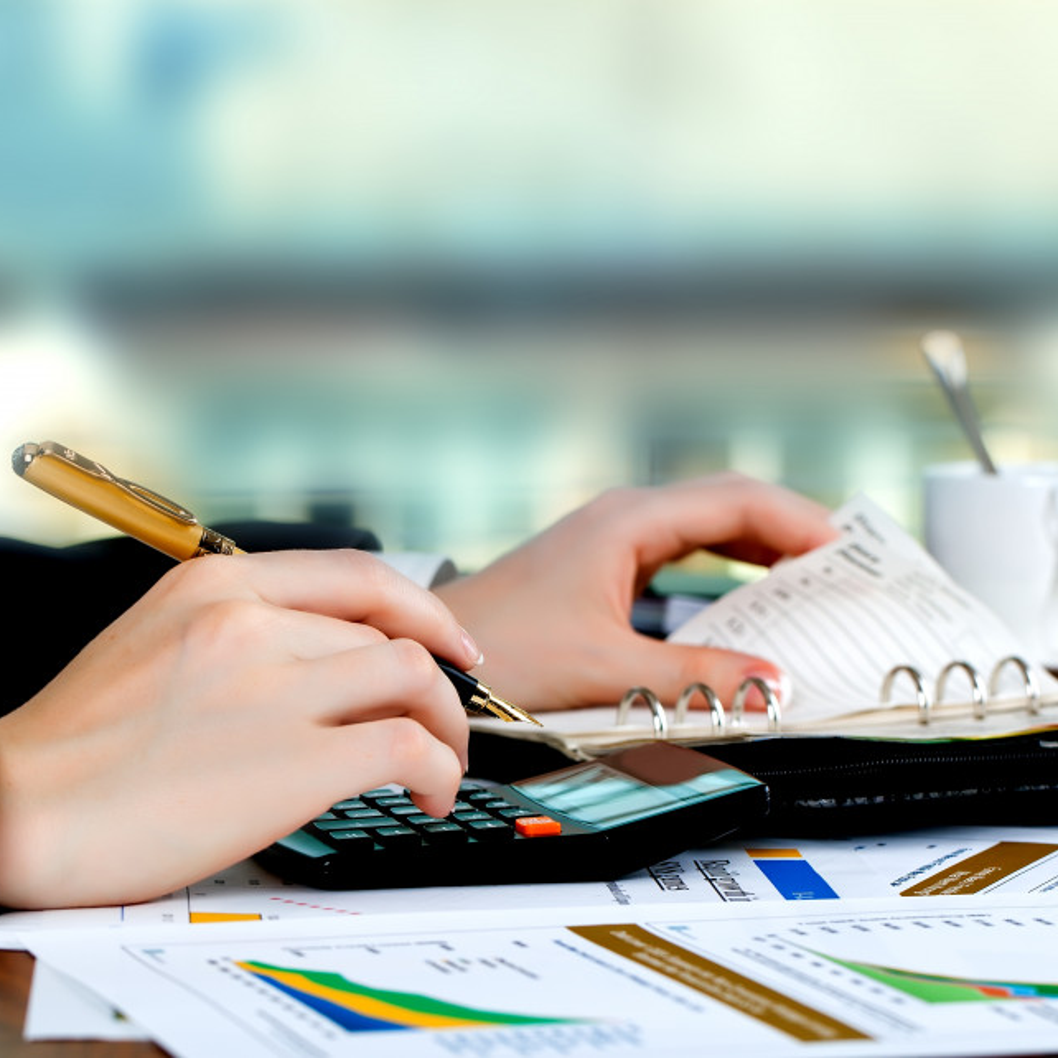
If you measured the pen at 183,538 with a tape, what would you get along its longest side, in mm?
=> About 135 mm.
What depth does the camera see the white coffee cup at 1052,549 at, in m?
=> About 0.788 m.
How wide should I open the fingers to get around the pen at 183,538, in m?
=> About 0.010 m.
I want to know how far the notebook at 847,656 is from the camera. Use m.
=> About 0.727 m.
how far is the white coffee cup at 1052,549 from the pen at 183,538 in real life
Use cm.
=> About 31.8 cm.
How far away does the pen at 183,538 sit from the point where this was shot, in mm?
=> About 588 mm.
